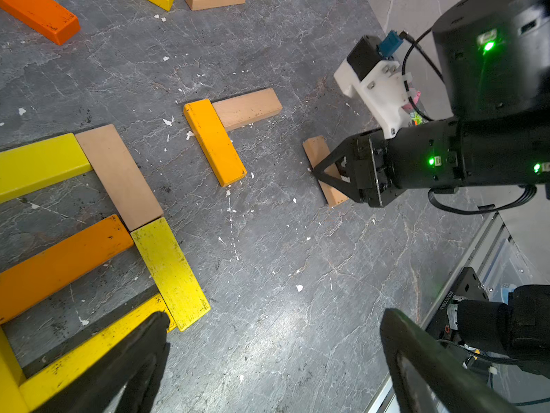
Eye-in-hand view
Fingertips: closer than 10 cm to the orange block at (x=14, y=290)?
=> No
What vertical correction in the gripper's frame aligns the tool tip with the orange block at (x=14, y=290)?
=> Move 0.034 m down.
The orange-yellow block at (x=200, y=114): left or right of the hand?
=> The answer is left.
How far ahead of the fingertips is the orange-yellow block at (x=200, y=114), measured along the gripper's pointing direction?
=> Estimated 0.196 m.
